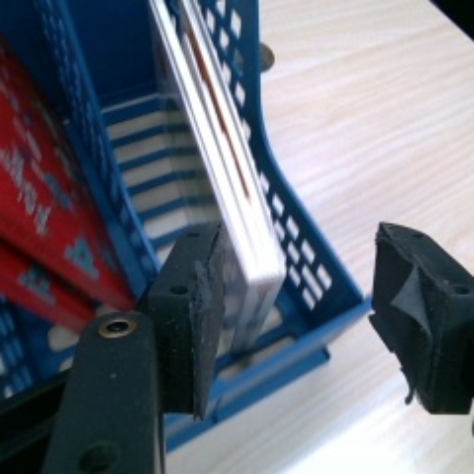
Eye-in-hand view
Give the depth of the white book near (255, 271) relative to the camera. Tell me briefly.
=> Along the camera's viewing axis, the white book near (255, 271) is 16.3 centimeters out.
